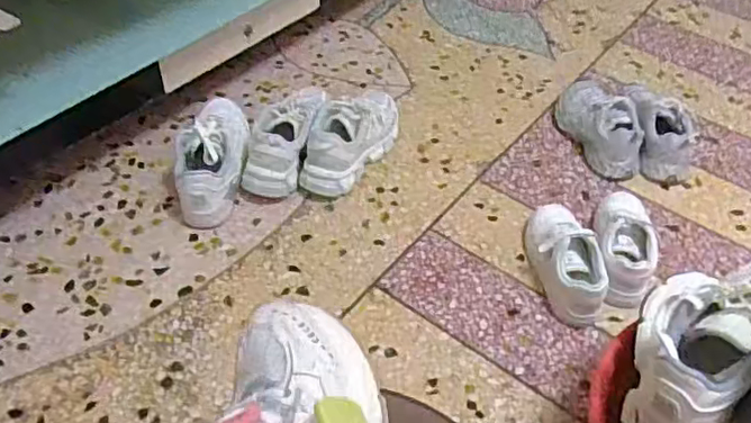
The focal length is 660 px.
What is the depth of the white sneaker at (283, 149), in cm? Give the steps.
Edge pixels: (307, 87), (270, 198)
Physical size parallel to the image plane ≈ 22.4 cm
Size in pixels = √((307 - 270)² + (198 - 87)²) = 117 px
Distance from the camera = focal length · physical size / size in pixels = 660 · 22.4 / 117 = 126.4 cm
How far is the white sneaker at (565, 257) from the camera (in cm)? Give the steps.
Edge pixels: (545, 204), (589, 325)
Physical size parallel to the image plane ≈ 20.6 cm
Size in pixels = √((589 - 545)² + (325 - 204)²) = 129 px
Distance from the camera = focal length · physical size / size in pixels = 660 · 20.6 / 129 = 105.4 cm
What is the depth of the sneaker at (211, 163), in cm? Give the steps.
Edge pixels: (222, 97), (194, 228)
Physical size parallel to the image plane ≈ 24.3 cm
Size in pixels = √((222 - 194)² + (228 - 97)²) = 134 px
Distance from the camera = focal length · physical size / size in pixels = 660 · 24.3 / 134 = 119.7 cm
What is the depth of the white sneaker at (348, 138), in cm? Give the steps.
Edge pixels: (344, 98), (343, 195)
Physical size parallel to the image plane ≈ 18.3 cm
Size in pixels = √((344 - 343)² + (195 - 98)²) = 97 px
Distance from the camera = focal length · physical size / size in pixels = 660 · 18.3 / 97 = 124.5 cm
